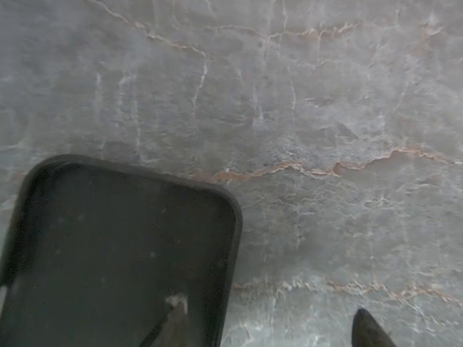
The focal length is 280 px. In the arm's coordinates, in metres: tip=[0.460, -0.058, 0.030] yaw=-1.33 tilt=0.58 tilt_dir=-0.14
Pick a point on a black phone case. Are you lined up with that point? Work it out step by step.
Black phone case: at (103, 282)
Going straight down, the gripper lands at: (255, 297)
Error right in the picture ≈ -0.055 m
Error up in the picture ≈ 0.010 m
Picture right, in the arm's axes = (cos(yaw), sin(yaw)) = (cos(-1.33), sin(-1.33)) = (0.238, -0.971)
Picture up, in the arm's axes = (-sin(yaw), cos(yaw)) = (0.971, 0.238)
Move = error right × picture right + error up × picture up = -0.055 × (0.238, -0.971) + 0.010 × (0.971, 0.238) = (-0.003, 0.056) m
New position = tip + move = (0.460, -0.058) + (-0.003, 0.056) = (0.457, -0.002) m
Distance to move = √((-0.003)² + 0.056²) = 0.056 m
Lined up (within 0.02 m)? 0.056 ≥ 0.02, so no
